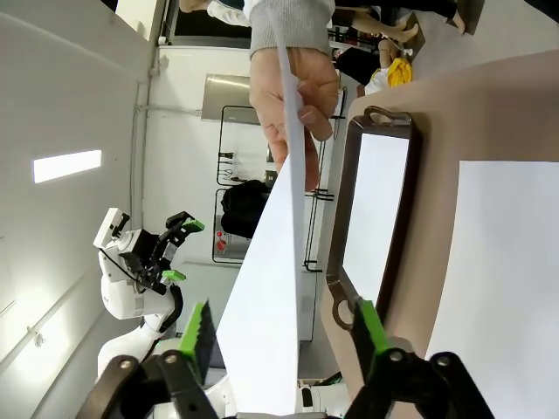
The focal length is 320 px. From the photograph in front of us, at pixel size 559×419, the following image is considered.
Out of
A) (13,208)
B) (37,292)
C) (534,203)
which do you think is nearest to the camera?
(534,203)

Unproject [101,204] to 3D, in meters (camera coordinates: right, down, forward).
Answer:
(-1.976, -0.164, 3.066)

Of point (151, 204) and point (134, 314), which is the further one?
point (151, 204)

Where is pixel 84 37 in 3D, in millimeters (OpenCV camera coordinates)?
(-1799, -1657, 2108)

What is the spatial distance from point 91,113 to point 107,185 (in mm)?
890

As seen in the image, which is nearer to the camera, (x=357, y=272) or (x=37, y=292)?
(x=357, y=272)

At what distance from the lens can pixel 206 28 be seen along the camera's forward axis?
3.94 m

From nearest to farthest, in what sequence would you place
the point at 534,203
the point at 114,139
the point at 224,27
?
the point at 534,203
the point at 114,139
the point at 224,27

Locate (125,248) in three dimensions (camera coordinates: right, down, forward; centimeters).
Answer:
(-28.0, 5.1, 51.4)

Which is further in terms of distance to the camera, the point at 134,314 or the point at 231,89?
the point at 231,89

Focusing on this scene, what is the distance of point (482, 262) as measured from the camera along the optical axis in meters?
0.27

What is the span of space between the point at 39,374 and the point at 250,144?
3719 millimetres

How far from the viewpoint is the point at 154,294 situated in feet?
2.10

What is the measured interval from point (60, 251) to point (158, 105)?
8.884ft

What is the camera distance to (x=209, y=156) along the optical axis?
430.3cm

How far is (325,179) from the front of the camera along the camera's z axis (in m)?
4.49

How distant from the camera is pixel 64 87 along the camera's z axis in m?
2.04

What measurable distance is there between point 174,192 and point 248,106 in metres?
1.62

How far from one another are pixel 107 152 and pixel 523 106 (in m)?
3.71

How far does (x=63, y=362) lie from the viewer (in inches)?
80.51

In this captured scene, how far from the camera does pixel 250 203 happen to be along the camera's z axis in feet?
13.83

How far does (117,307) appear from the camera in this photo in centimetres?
58.6

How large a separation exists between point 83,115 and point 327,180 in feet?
10.76
